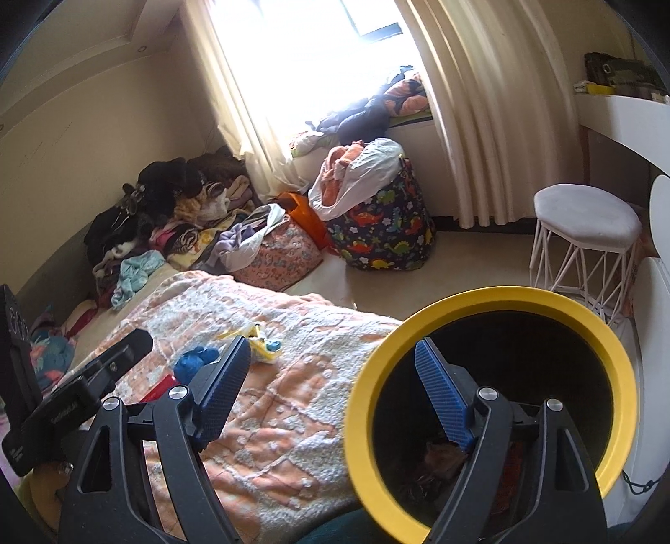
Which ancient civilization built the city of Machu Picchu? Machu Picchu was built by the Inca, in the 15th century.
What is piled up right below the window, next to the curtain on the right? A colourful patterned bag stuffed with fabric
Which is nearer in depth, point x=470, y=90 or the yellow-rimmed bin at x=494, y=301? The yellow-rimmed bin at x=494, y=301 is nearer the lens.
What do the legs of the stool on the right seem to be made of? Thin metal wire or rods
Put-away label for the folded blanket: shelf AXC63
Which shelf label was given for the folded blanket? The folded blanket's shelf label is AXC63.
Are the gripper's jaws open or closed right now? Open
